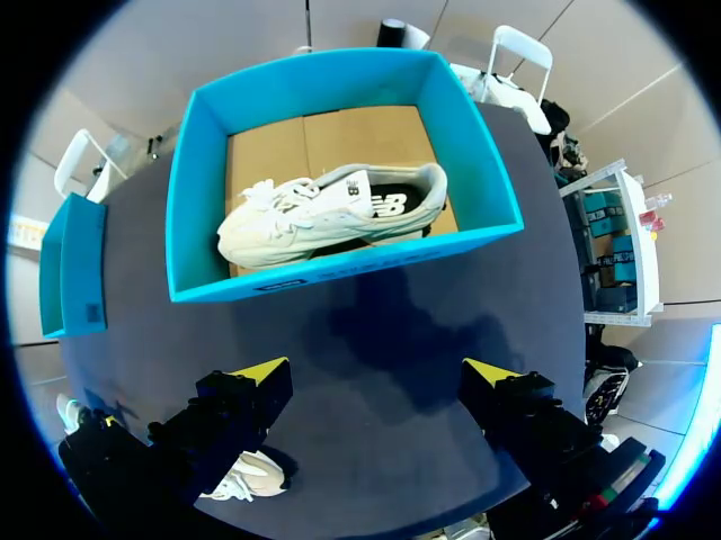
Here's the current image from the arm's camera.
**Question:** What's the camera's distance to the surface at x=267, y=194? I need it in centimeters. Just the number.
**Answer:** 23

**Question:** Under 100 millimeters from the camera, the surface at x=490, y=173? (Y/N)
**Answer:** N

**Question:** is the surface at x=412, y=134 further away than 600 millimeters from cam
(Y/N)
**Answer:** N

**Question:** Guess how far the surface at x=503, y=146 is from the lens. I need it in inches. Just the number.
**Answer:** 15

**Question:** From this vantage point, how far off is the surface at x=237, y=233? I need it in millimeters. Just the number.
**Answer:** 243

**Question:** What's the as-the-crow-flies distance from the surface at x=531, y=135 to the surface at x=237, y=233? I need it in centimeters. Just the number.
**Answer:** 64

